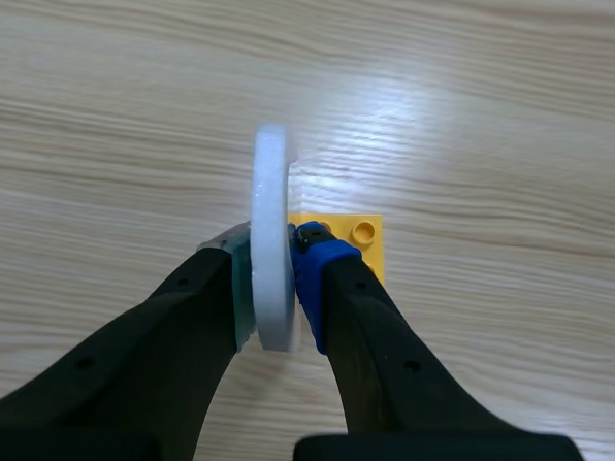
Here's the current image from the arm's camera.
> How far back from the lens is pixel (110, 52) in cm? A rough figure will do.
approx. 23 cm
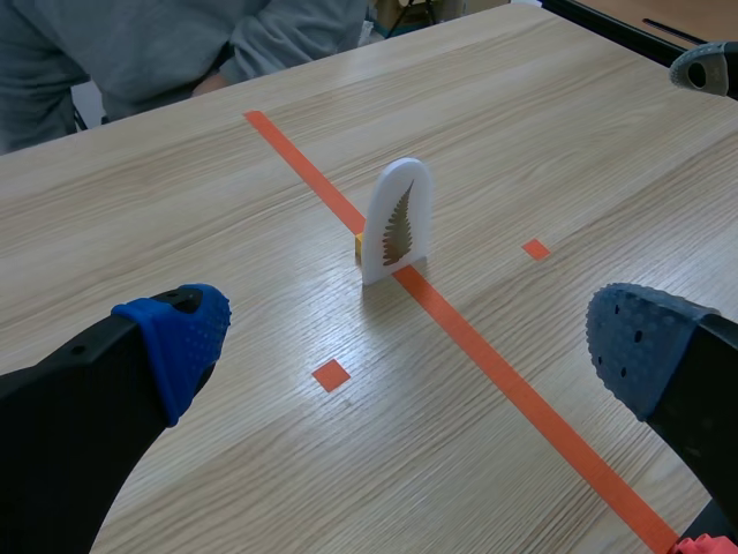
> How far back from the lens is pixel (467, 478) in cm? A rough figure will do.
approx. 27 cm
